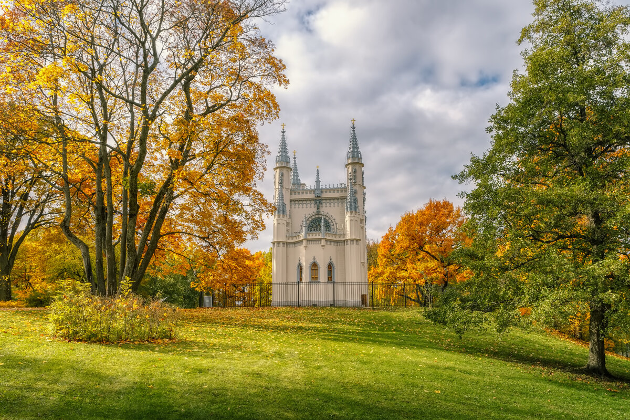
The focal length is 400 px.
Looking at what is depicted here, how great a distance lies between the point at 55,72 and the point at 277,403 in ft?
36.4

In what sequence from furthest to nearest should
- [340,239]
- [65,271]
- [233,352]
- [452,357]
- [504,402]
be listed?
[340,239] → [65,271] → [452,357] → [233,352] → [504,402]

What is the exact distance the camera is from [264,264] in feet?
188

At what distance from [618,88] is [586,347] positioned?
1075cm

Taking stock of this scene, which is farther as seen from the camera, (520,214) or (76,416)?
(520,214)

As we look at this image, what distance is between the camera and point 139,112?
14133 mm

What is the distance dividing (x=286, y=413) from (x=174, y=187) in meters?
9.74

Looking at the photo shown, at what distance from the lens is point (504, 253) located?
35.7 ft

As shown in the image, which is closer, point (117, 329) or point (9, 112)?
point (117, 329)

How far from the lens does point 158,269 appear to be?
96.1ft

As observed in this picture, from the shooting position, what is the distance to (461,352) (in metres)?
12.5

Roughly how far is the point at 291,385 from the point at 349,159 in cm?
3201

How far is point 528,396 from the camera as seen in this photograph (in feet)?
27.3

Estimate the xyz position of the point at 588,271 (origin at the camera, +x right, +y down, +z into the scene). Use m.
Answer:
(6.19, 1.40, 8.95)

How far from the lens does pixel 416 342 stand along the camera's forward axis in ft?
45.2

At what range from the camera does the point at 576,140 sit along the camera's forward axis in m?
10.2

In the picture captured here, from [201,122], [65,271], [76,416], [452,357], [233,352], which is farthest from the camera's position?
[65,271]

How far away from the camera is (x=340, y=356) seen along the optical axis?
10.0m

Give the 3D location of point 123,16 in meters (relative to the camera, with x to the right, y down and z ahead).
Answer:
(-6.25, -6.32, 12.90)

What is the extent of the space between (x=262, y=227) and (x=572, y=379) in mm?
11640

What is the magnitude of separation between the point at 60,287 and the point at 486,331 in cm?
2380

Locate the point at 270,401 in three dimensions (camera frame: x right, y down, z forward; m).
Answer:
(-0.74, 3.19, 6.59)

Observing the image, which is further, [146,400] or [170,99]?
[170,99]
